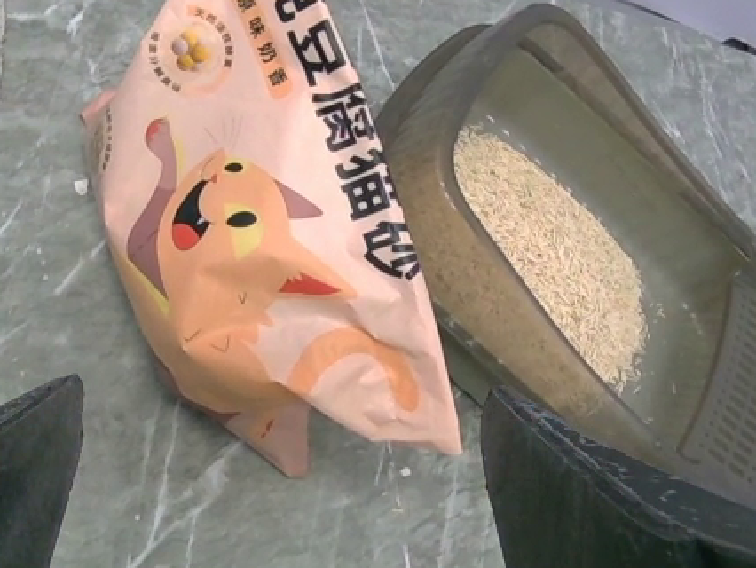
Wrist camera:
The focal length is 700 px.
After spinning the image half a turn, is the litter box at (703, 409) on the left-hand side?
=> yes
Would tapping the orange litter bag at (261, 244) from the left move it closer to the middle of the image?
=> yes
